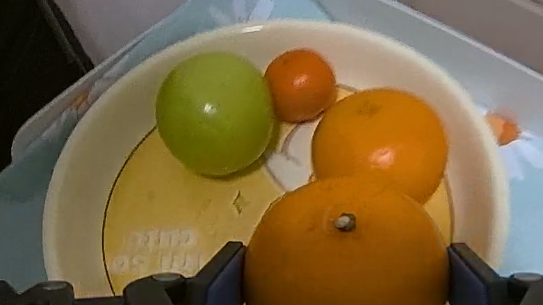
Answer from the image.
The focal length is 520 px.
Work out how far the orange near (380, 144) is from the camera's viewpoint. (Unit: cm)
20.7 centimetres
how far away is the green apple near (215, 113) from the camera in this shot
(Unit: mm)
217 millimetres
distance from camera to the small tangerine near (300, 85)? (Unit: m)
0.251 metres
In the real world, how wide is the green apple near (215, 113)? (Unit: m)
0.054 metres
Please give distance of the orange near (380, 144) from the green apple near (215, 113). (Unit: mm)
71 millimetres
